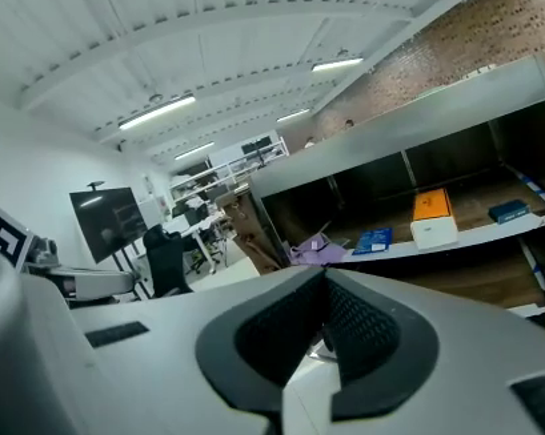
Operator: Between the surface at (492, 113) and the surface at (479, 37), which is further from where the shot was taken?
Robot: the surface at (479, 37)
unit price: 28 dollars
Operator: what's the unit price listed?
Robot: 28 dollars
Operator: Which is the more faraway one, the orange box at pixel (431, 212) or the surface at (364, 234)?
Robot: the surface at (364, 234)
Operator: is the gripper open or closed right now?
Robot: it looks open, with a gap between the two fingers.
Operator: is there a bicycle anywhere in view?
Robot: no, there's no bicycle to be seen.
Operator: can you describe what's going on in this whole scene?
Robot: it's a tilted, wide-angle view of a bright office or workshop with a white ribbed ceiling, strip lights and a brick wall. on the right there's a shelf unit with a few small items on it, and on the left there's a big dark screen, a black chair and some desks. a dark gripper pokes in at the bottom over a pale surface.
